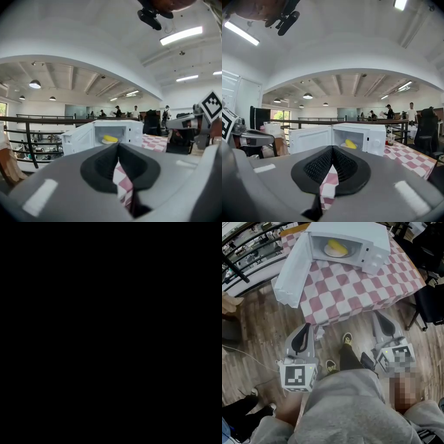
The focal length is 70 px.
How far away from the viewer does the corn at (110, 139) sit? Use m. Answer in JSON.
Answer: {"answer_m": 0.55}
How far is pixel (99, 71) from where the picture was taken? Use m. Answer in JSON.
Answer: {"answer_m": 1.46}
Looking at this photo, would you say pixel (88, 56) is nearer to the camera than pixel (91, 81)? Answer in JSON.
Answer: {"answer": true}
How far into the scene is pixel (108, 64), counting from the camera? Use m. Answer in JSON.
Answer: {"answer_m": 1.47}
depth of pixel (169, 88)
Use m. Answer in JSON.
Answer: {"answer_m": 3.58}
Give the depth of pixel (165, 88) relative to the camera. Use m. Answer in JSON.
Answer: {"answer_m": 3.84}
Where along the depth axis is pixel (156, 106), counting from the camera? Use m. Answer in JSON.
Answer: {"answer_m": 4.16}
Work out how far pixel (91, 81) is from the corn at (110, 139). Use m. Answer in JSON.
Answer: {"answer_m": 4.32}
